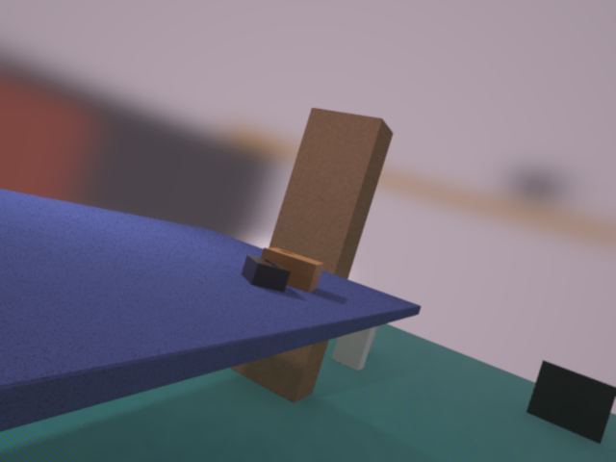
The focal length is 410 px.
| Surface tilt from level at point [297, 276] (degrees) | 90 |
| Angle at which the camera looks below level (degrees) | 1 |
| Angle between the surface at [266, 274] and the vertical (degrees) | 0 |
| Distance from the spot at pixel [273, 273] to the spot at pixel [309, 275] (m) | 0.119 |
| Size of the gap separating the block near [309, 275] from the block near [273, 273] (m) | 0.020 |
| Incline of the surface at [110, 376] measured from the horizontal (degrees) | 90 |
